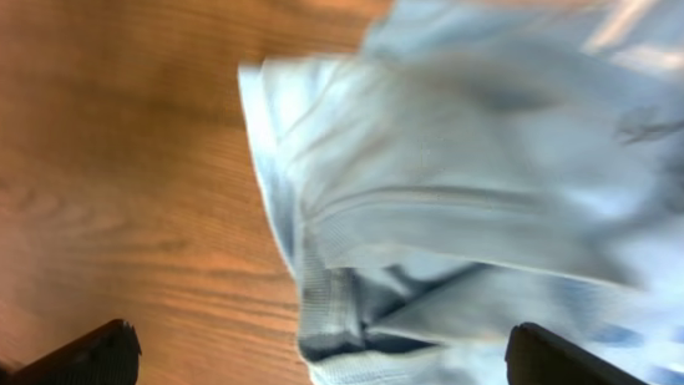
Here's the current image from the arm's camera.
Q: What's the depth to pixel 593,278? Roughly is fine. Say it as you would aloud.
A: one hundred ninety-three millimetres
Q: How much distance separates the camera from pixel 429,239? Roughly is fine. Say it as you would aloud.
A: two hundred three millimetres
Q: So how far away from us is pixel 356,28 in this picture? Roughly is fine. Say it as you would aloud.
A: two hundred millimetres
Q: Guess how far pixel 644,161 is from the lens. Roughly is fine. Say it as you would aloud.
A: one hundred eighty millimetres
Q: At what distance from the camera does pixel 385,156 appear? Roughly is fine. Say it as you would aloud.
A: two hundred four millimetres
